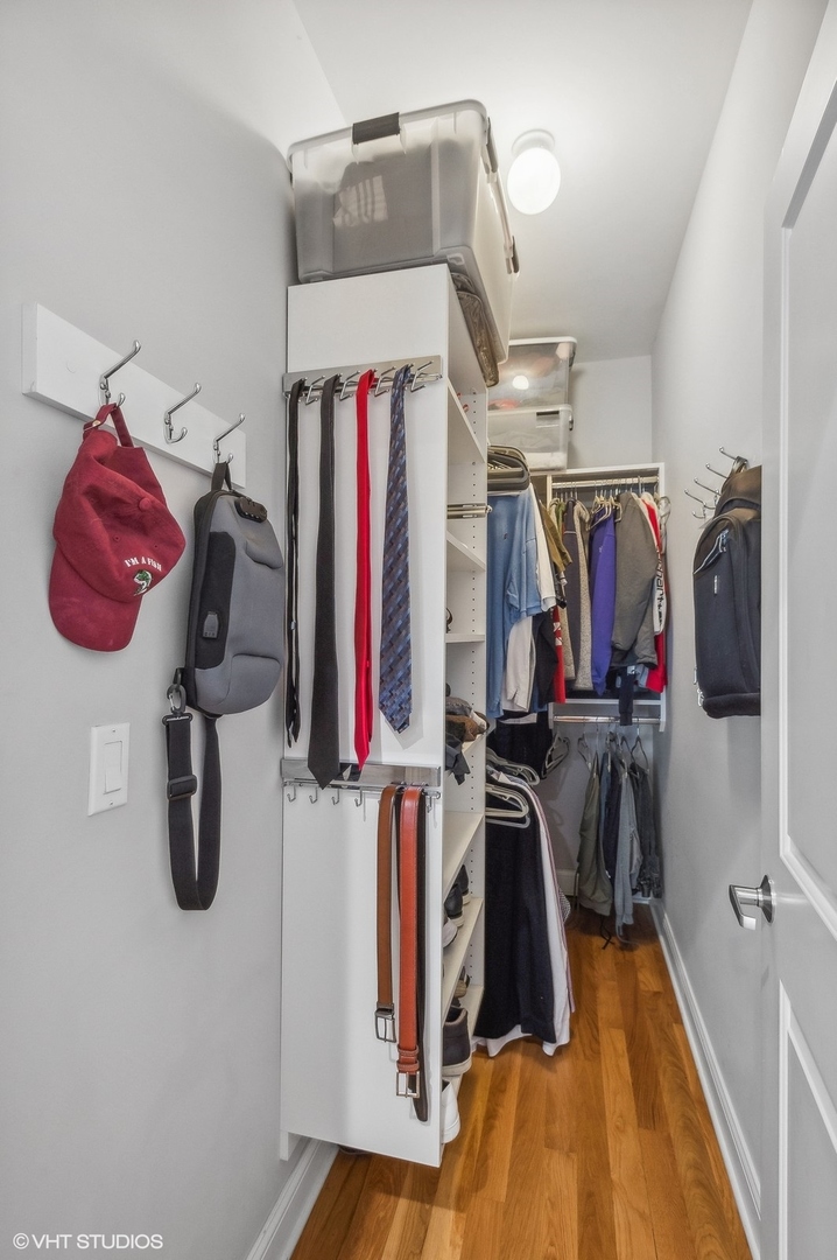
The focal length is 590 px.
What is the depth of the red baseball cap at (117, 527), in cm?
76.0
